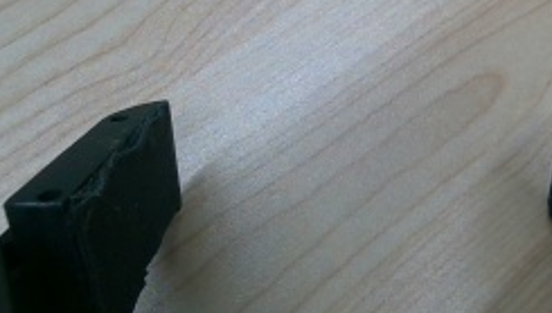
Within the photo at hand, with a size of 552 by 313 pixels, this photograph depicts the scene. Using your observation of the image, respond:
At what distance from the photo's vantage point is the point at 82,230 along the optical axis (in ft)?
0.21

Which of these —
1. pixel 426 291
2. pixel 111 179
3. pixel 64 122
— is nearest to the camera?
pixel 111 179

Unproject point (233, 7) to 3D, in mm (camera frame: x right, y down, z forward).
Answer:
(-10, -37, 123)

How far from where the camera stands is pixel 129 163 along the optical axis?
0.08m

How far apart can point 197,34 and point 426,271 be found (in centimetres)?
7.6

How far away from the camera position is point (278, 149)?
4.21 inches

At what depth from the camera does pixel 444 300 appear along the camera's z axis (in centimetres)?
9.1

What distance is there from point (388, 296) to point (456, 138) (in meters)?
0.04

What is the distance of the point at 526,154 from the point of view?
10.1 cm

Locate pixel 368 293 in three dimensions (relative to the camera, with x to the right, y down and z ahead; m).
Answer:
(0.018, 0.026, 0.093)

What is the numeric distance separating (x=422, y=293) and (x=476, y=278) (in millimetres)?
11

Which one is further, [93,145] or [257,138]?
[257,138]

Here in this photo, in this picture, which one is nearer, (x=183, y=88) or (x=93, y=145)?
(x=93, y=145)

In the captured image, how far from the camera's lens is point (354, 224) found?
0.10 metres

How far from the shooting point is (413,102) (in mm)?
108

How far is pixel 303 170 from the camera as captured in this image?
105 mm

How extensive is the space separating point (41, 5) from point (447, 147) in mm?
106

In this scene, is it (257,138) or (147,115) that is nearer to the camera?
(147,115)

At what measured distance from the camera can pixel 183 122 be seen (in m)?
0.11

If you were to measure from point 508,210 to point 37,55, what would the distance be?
113 millimetres

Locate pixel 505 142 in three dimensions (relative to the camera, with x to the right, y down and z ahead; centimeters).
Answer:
(5.0, -0.3, 10.2)

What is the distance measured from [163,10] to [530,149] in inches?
3.68

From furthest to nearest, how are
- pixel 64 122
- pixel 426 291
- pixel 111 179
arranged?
1. pixel 64 122
2. pixel 426 291
3. pixel 111 179
